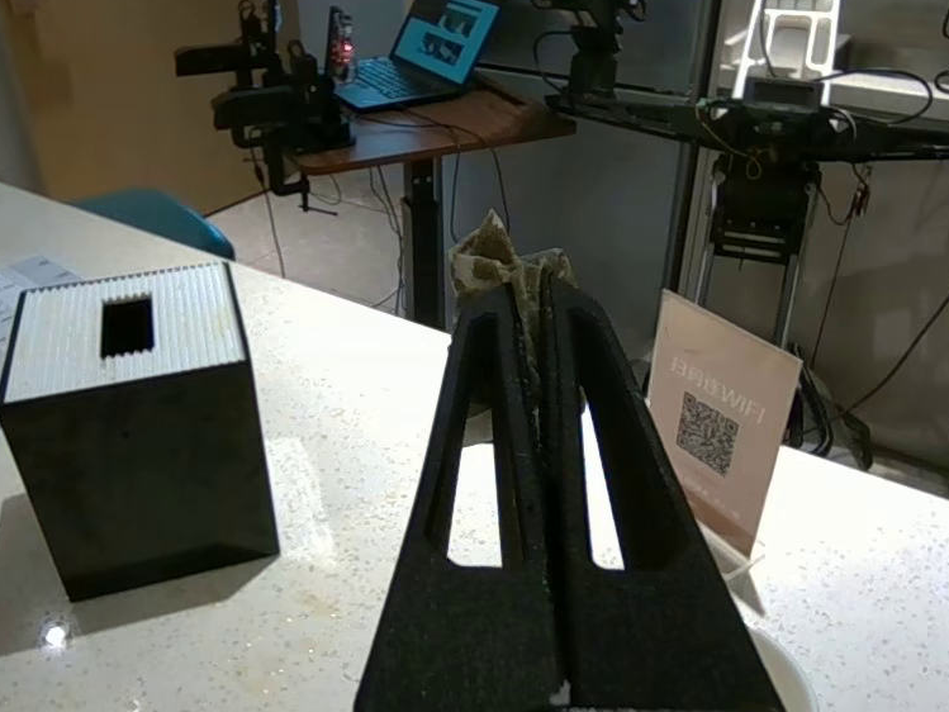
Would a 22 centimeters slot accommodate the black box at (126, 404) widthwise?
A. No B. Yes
B
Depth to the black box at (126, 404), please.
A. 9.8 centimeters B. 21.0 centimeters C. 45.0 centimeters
C
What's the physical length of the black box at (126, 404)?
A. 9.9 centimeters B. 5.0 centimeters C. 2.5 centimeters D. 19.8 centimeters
D
